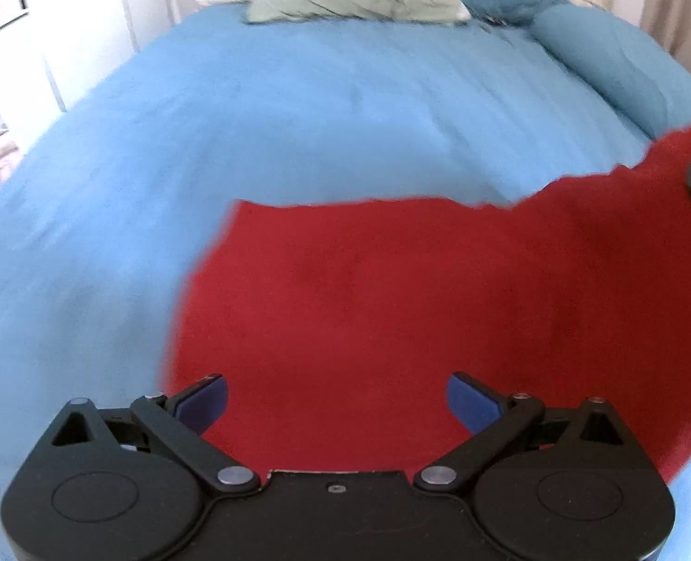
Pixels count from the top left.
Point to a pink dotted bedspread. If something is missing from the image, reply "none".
none
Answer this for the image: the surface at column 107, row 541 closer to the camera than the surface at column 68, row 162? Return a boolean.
true
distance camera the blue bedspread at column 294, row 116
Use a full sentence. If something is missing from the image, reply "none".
The distance from the camera to the blue bedspread at column 294, row 116 is 38 centimetres.
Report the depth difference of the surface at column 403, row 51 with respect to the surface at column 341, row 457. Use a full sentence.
How much farther the surface at column 403, row 51 is than the surface at column 341, row 457 from the camera: 39 centimetres.
